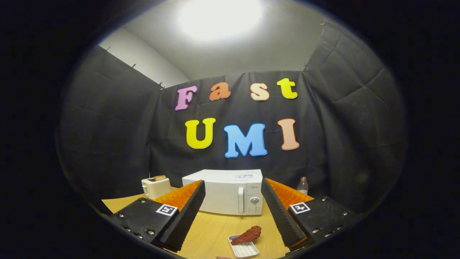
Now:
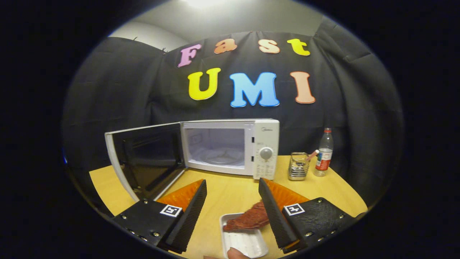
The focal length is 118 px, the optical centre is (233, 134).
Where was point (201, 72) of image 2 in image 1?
[197, 121]
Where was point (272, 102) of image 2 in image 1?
[261, 152]
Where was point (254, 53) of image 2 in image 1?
[246, 101]
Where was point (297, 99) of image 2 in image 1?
[282, 147]
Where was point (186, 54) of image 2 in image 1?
[182, 96]
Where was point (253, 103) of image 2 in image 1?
[244, 154]
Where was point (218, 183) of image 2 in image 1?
[218, 221]
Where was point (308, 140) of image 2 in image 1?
[293, 180]
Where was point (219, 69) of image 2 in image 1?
[214, 119]
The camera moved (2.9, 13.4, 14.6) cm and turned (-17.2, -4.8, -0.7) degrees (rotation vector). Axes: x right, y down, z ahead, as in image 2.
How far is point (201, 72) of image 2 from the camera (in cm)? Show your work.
Match in image 1: (197, 121)
Lens distortion: too large to triangulate
Depth: about 86.2 cm
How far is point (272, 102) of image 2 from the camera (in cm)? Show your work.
Match in image 1: (261, 152)
Lens distortion: too large to triangulate
Depth: about 75.1 cm
